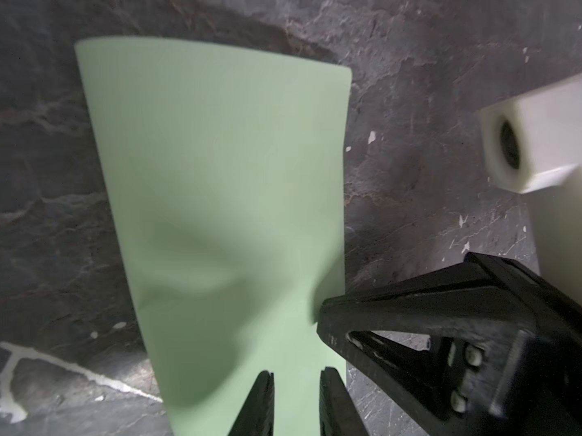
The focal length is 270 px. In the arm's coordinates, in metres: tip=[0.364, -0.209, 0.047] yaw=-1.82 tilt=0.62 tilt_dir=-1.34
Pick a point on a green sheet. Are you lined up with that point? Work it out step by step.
Green sheet: pixel (218, 125)
Going straight down, the gripper lands at: (255, 343)
Gap right in the image ≈ -0.012 m
Gap up in the image ≈ 0.085 m
Image right, in the arm's axes = (cos(yaw), sin(yaw)) = (cos(-1.82), sin(-1.82)) = (-0.247, -0.969)
Image up, in the arm's axes = (-sin(yaw), cos(yaw)) = (0.969, -0.247)
Move = gap right × image right + gap up × image up = -0.012 × (-0.247, -0.969) + 0.085 × (0.969, -0.247) = (0.085, -0.009) m
Target = tip + move = (0.364, -0.209) + (0.085, -0.009) = (0.449, -0.218) m
Distance to move = √(0.085² + (-0.009)²) = 0.085 m
Lined up (within 0.02 m)? 0.085 ≥ 0.02, so no
